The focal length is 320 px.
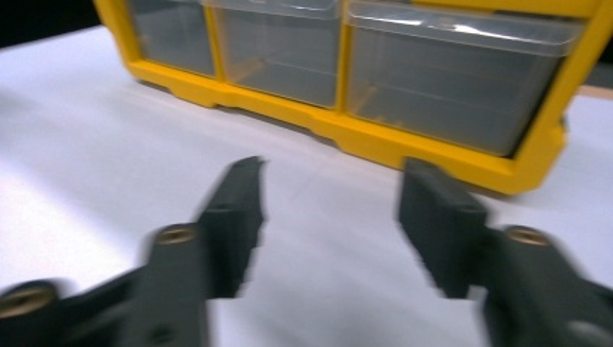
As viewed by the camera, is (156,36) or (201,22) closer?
(201,22)

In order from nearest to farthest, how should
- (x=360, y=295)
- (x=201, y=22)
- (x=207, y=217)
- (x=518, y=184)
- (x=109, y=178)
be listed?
(x=207, y=217) < (x=360, y=295) < (x=518, y=184) < (x=109, y=178) < (x=201, y=22)

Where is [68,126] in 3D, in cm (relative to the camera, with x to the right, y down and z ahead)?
(-21.2, -4.2, 27.9)

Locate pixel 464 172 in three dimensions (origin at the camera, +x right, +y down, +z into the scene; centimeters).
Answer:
(10.2, 0.0, 20.1)

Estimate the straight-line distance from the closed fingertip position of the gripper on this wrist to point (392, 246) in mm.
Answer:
85

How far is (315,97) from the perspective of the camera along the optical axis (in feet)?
0.791

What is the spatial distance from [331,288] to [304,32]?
167 millimetres

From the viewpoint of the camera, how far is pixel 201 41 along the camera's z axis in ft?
0.894

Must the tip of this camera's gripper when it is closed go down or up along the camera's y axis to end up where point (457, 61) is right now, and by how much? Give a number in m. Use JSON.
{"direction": "up", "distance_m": 0.070}

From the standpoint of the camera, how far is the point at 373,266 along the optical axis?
0.549ft

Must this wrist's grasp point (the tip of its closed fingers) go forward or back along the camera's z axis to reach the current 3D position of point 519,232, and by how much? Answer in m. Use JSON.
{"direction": "back", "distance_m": 0.042}

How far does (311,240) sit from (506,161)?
0.424 feet

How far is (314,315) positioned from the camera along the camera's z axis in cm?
14.7

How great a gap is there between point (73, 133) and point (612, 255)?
39.1cm

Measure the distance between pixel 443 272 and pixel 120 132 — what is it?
0.924 feet

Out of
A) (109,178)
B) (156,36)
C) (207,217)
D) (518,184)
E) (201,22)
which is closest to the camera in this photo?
(207,217)

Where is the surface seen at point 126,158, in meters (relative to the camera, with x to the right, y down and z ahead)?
(-0.139, -0.012, 0.243)

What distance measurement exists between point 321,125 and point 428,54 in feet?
0.292

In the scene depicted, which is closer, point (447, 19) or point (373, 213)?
point (447, 19)

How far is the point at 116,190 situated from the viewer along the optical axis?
0.214m

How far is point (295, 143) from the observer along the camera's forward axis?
0.257 metres

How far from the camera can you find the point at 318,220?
0.194 metres

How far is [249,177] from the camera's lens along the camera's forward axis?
0.290ft

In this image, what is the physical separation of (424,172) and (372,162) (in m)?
0.145

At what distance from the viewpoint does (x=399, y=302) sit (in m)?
0.152

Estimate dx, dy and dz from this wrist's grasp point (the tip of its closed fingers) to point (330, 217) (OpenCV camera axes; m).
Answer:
(0.006, 0.021, 0.083)

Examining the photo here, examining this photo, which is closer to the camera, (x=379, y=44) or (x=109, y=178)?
(x=379, y=44)
